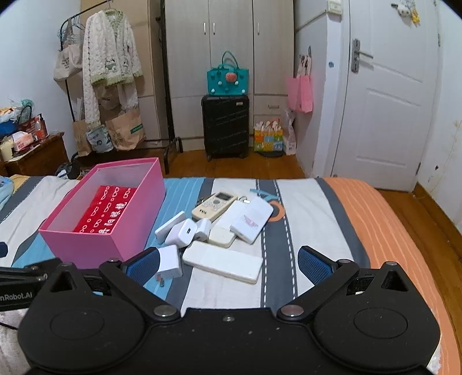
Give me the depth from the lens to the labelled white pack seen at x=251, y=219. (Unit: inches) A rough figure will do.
17 in
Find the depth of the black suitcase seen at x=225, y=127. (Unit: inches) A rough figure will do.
63 in
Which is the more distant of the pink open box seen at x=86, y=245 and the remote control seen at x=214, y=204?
the remote control
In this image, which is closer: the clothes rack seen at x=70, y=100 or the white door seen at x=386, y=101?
the white door
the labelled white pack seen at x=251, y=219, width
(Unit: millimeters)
54 mm
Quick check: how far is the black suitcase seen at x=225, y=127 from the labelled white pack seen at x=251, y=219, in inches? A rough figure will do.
51 in
